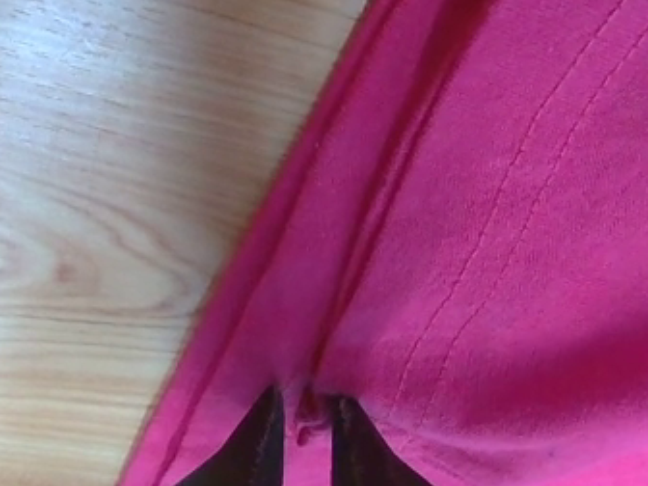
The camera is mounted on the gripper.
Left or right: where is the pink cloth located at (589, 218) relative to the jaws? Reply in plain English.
Aligning the TCP with the pink cloth located at (589, 218) requires a shift to the right.
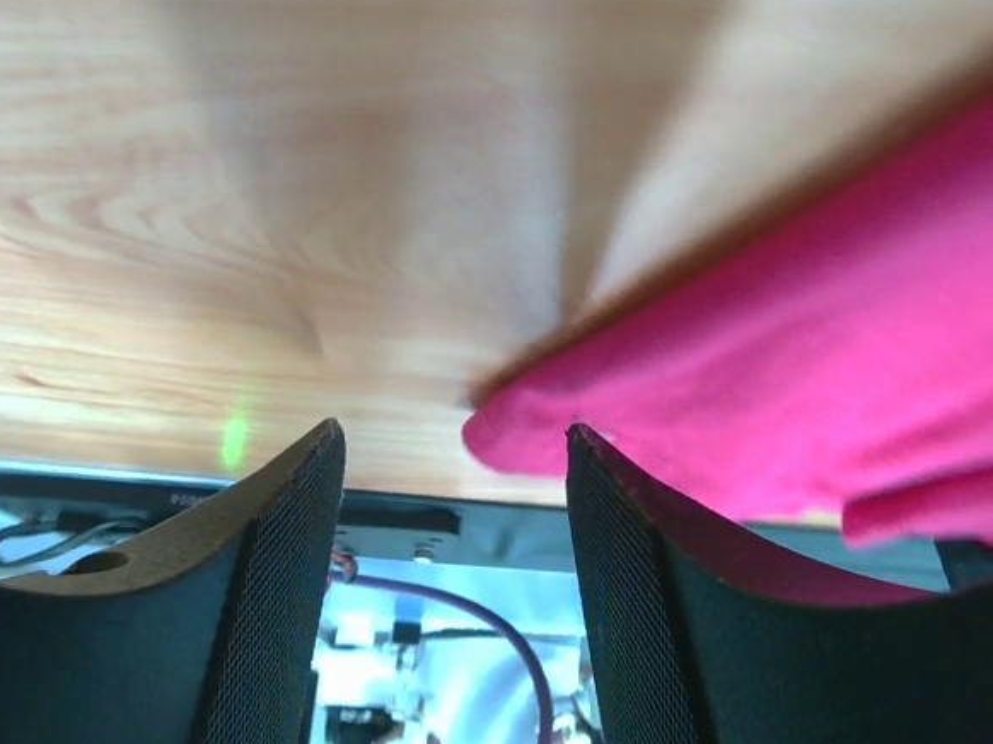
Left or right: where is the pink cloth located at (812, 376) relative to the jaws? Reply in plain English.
Aligning the TCP with the pink cloth located at (812, 376) requires a shift to the right.
